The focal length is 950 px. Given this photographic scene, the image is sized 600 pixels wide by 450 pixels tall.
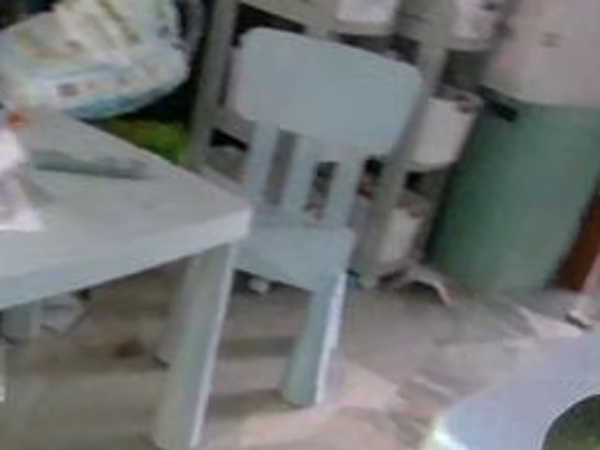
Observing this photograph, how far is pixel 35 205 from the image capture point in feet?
4.026

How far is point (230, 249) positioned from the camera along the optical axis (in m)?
1.421

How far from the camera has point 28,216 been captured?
117.5 centimetres

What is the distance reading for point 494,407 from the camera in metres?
0.450
